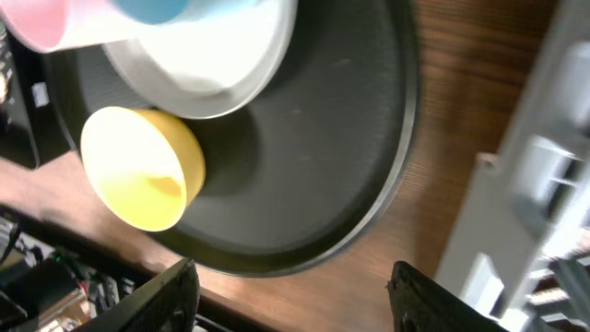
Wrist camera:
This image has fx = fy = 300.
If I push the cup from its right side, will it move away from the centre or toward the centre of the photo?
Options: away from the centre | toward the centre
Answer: away from the centre
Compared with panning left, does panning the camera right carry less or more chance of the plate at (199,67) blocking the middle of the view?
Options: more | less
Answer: less
